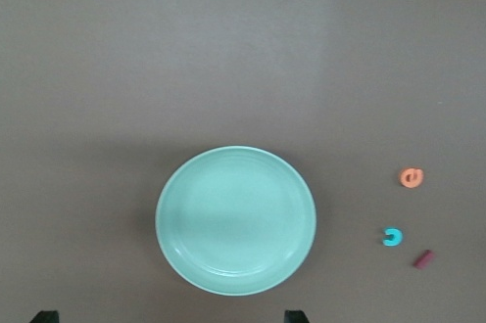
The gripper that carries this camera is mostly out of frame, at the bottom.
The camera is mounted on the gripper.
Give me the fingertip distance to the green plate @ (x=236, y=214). 33.3 centimetres.
